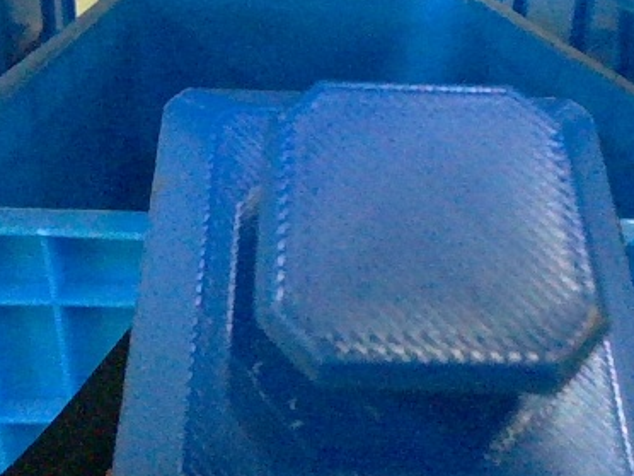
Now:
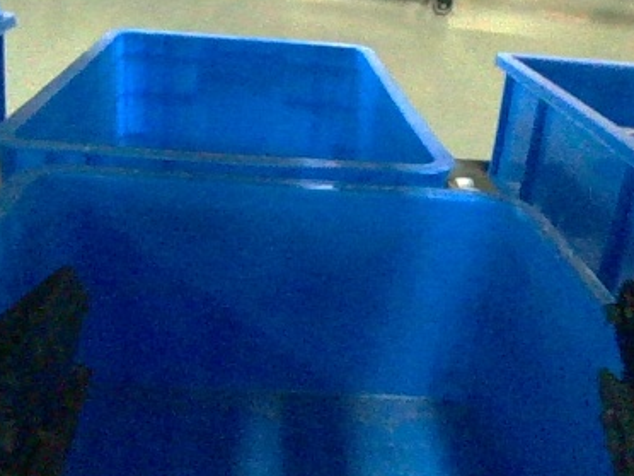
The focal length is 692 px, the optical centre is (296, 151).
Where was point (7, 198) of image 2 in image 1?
[113, 0]
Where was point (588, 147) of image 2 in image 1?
out of view
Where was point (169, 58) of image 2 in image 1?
out of view
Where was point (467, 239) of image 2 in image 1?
[444, 25]
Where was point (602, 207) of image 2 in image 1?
[565, 33]
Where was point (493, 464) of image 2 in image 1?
hidden
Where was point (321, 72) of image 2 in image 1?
out of view
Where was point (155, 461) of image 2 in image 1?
hidden
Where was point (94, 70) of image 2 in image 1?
out of view
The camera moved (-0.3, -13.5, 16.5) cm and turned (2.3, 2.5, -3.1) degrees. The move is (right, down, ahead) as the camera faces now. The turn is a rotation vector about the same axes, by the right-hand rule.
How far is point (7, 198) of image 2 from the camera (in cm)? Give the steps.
Match in image 1: (113, 0)
Lens distortion: small
Corrected for the turn = (113, 0) rotated by (-2.3, -2.5, 3.1) degrees = (90, 17)
Parallax in y = 17 - 198 = -181 px
Pixels from centre = 17 - 151 = -134 px
Depth = (focal length * move down - pixels from centre * move ahead) / parallax = (692 * (-13.5) - (-134) * 16.5) / (-181) = (-9342 - (-2211)) / (-181) = -7131 / (-181) = 39.4 cm
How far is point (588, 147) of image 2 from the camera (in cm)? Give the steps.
Match in image 1: out of view, so can't triangulate
Depth: about 64.7 cm
